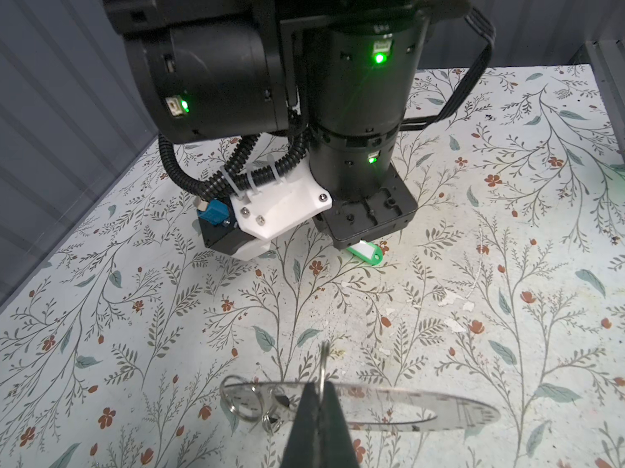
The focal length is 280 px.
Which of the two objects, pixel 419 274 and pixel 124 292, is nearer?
pixel 419 274

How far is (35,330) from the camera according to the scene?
34.6cm

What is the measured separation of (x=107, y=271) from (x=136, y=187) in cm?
15.0

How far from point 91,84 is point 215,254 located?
1.194 ft

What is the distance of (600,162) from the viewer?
32.4cm

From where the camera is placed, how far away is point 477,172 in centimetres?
35.1

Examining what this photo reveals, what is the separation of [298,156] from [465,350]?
0.691ft

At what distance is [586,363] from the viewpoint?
8.70 inches

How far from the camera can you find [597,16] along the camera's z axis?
0.44 meters

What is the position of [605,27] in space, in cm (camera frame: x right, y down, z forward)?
(46.8, -30.8, 44.3)

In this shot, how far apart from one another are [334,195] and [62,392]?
341mm

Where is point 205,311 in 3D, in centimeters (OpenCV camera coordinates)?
(-11.9, 8.1, 31.6)

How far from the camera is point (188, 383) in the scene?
27.4 centimetres

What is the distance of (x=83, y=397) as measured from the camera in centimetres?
28.7

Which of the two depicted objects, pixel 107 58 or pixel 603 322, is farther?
pixel 107 58

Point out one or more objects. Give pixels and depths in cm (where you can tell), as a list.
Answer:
- keyring [368,253]
- table [426,279]: 28.7 cm

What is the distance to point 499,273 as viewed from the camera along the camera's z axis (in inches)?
10.82

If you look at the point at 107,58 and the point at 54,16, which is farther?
the point at 107,58
